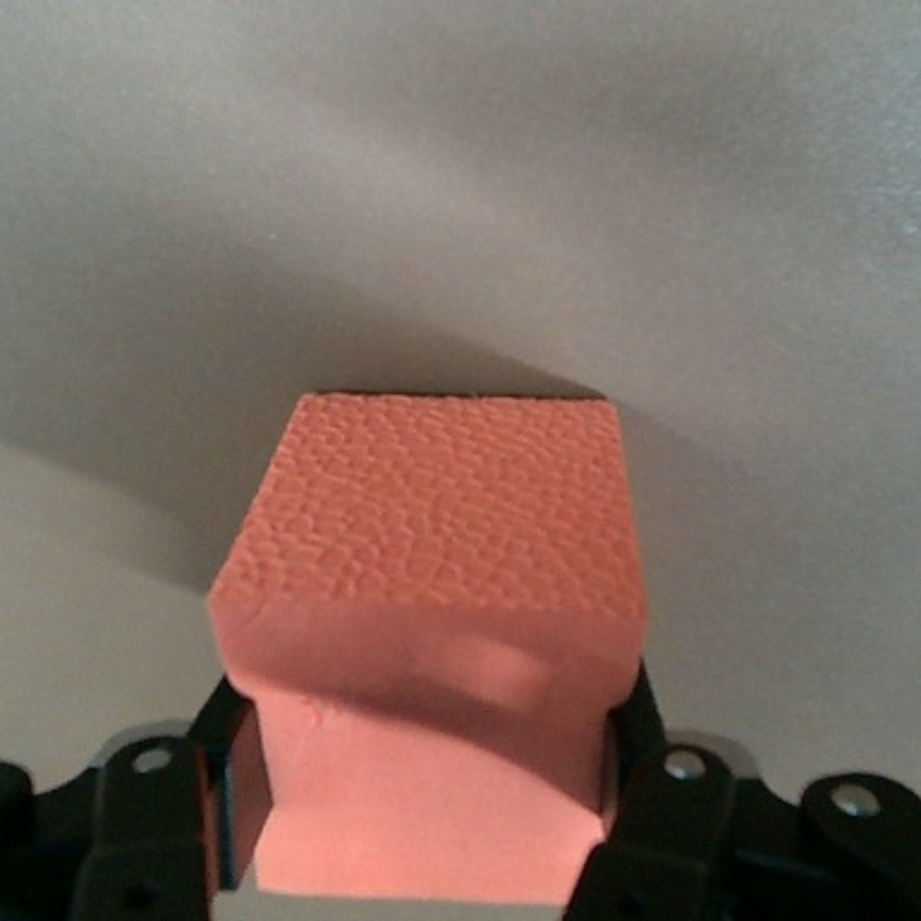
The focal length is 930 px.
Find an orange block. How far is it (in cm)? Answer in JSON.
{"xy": [427, 601], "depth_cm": 12.4}
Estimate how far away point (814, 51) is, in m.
0.148
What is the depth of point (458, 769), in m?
0.135
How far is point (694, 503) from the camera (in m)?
0.187
